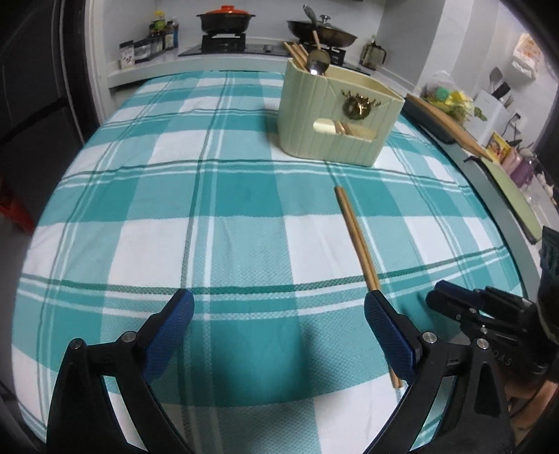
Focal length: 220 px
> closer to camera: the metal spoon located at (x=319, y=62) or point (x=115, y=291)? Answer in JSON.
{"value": "point (x=115, y=291)"}
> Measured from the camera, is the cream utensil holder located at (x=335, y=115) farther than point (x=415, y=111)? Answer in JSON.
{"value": false}
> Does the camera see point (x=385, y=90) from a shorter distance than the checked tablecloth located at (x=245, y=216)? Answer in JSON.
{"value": false}
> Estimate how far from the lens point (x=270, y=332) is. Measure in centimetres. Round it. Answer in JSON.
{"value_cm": 16}
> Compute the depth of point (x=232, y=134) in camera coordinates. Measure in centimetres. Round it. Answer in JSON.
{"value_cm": 31}
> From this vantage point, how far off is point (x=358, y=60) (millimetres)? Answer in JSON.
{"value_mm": 943}
